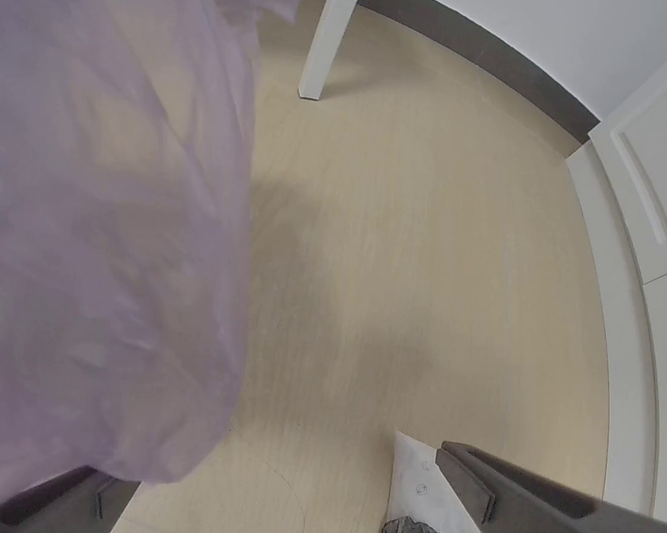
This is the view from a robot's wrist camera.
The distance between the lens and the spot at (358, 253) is 31.2 cm.
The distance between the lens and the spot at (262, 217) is 29.1 cm.
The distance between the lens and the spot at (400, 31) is 64.9 cm.
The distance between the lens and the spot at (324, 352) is 25.5 cm.
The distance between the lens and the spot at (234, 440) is 19.9 cm.
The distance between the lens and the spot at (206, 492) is 17.5 cm.
